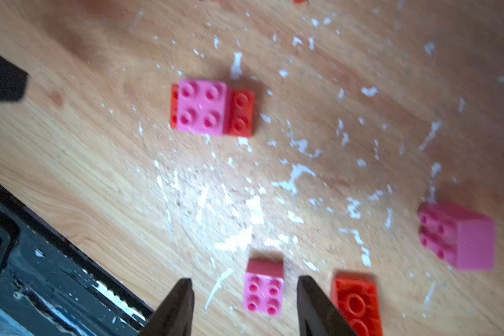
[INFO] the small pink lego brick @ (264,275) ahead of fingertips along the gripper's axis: 5.4 centimetres
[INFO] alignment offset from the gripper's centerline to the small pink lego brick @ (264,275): 1.5 centimetres right, 6.1 centimetres down
